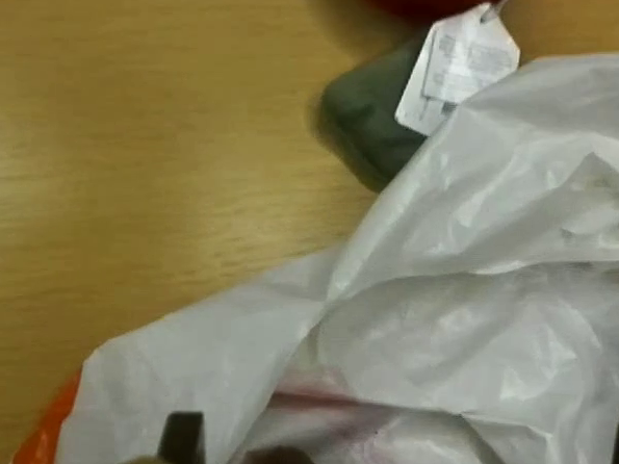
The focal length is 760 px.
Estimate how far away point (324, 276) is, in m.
0.241
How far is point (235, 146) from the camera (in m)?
0.286
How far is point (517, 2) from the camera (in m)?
0.317
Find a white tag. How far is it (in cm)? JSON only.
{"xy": [469, 49], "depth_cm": 28.1}
